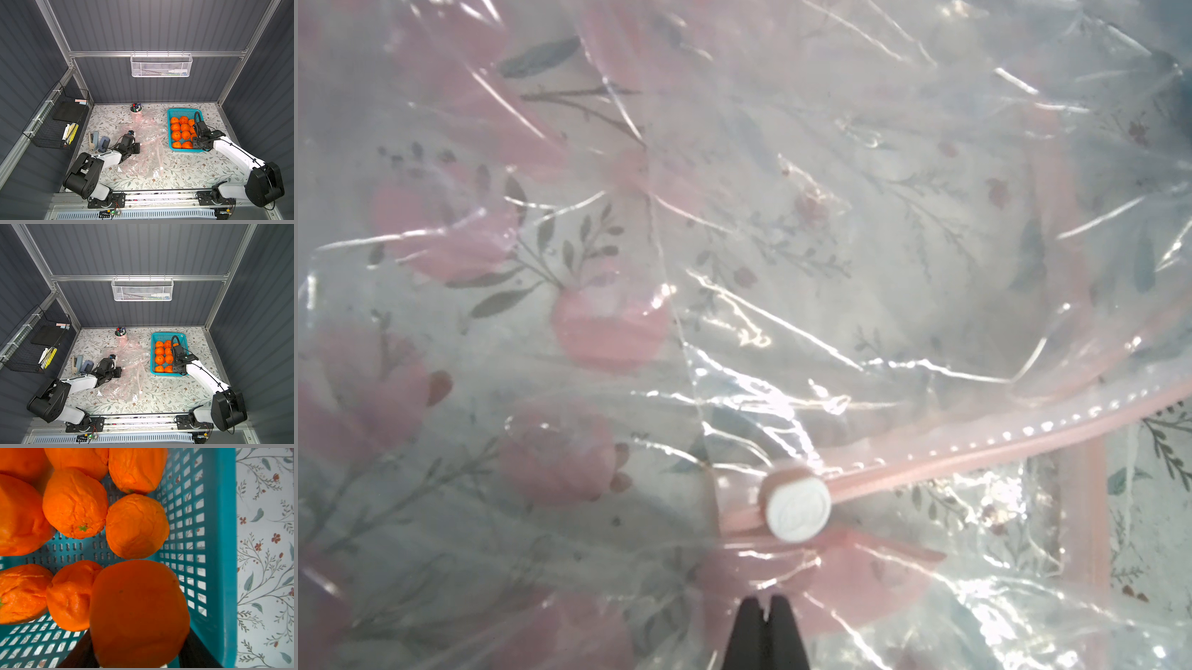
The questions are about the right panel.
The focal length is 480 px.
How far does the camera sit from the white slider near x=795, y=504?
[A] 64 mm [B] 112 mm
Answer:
B
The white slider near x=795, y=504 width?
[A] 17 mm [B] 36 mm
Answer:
A
